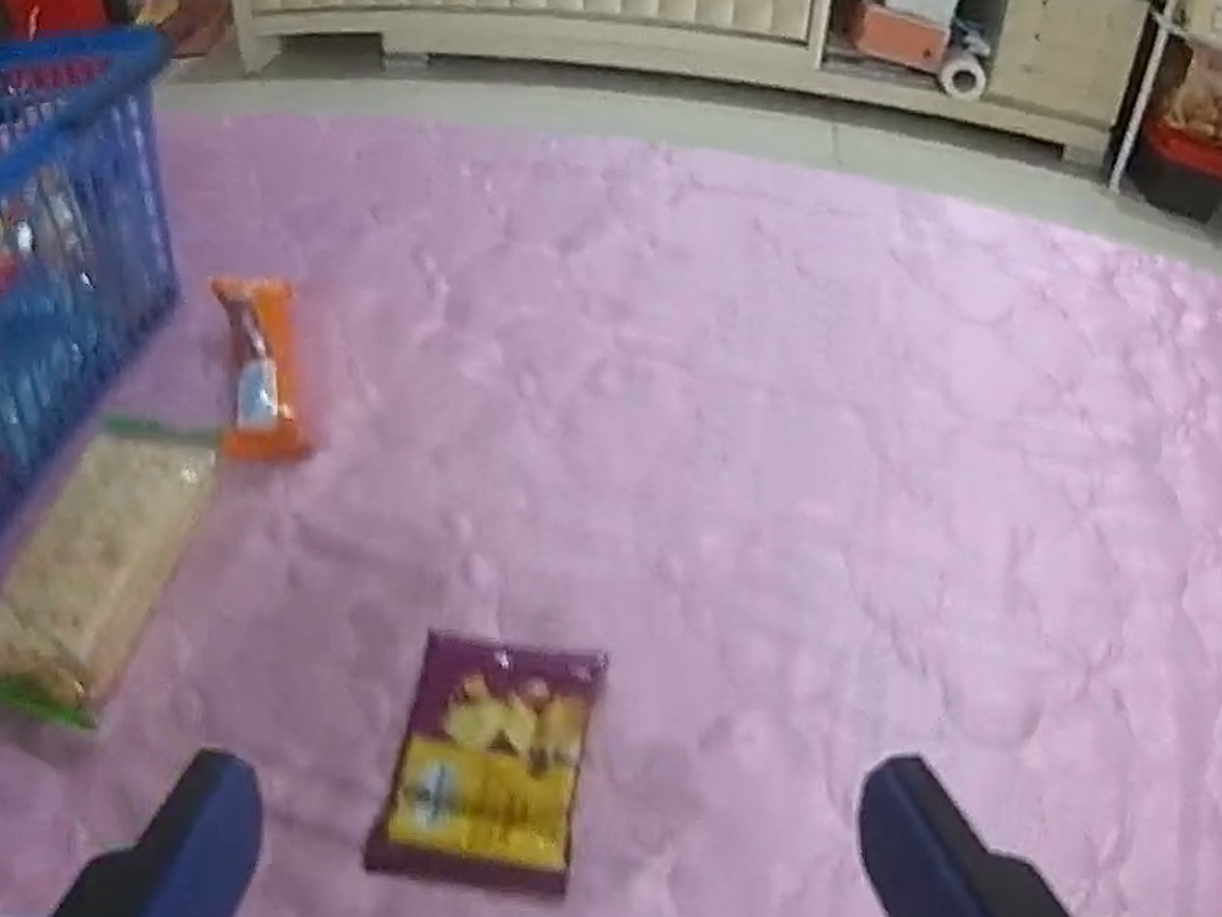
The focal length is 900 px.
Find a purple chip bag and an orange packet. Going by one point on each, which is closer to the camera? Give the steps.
Purple chip bag: at (489, 767), depth ~ 22.3 cm
Orange packet: at (265, 371), depth ~ 29.9 cm
Depths: 22.3 < 29.9
Closer: purple chip bag
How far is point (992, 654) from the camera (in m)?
0.26
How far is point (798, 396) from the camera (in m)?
0.33
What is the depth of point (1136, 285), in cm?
39.2
